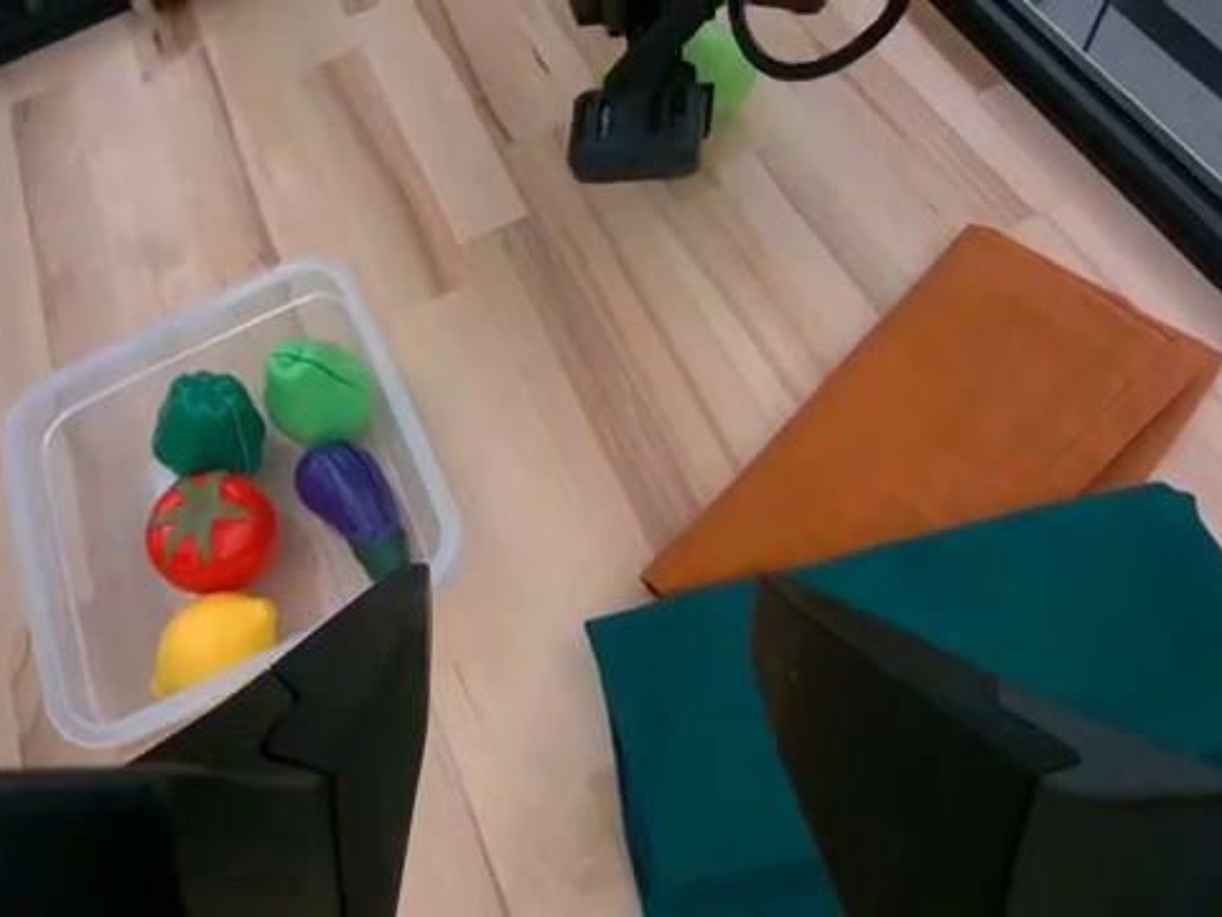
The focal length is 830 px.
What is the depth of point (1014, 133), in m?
0.415
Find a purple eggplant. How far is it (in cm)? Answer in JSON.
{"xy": [344, 487], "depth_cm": 35.7}
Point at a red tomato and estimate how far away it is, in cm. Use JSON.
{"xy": [215, 526], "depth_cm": 34.4}
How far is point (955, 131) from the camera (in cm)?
42.1
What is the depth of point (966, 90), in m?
0.430
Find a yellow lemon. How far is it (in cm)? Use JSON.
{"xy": [220, 632], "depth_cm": 33.3}
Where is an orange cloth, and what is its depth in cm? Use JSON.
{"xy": [1006, 403], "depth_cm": 34.8}
